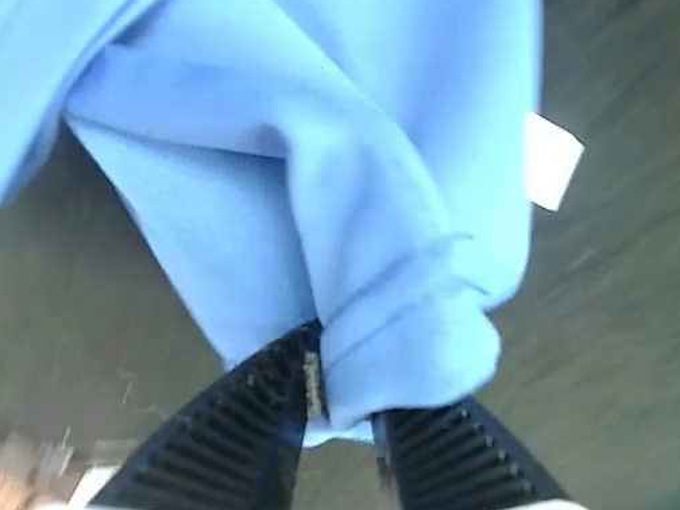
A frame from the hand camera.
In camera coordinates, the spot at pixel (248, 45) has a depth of 130 mm.
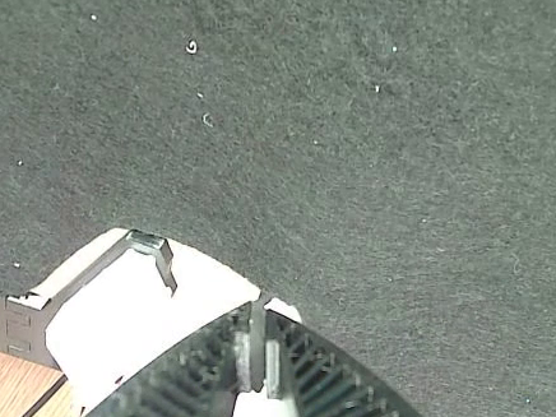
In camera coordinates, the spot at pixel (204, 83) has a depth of 175 mm.
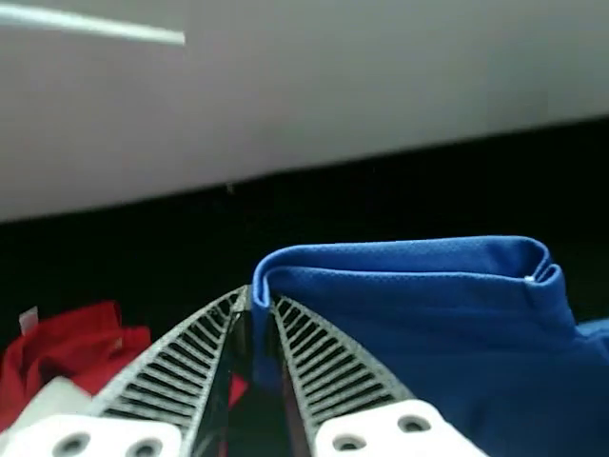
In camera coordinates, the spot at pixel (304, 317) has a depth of 111 mm.
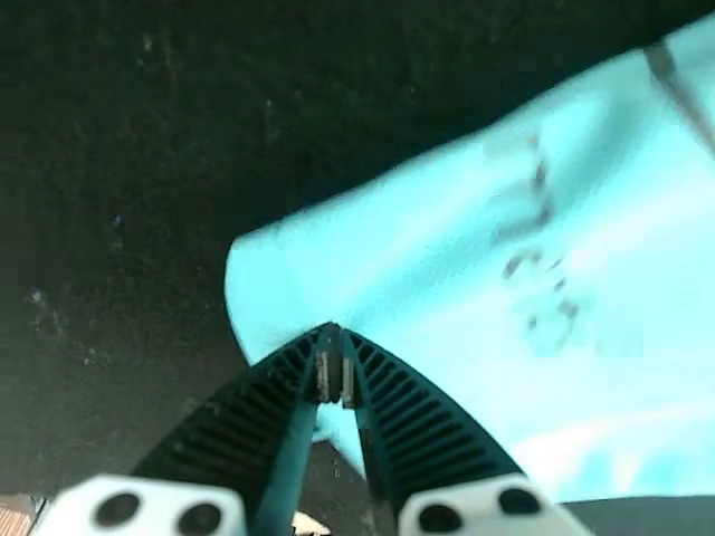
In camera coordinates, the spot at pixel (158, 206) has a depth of 155 mm.
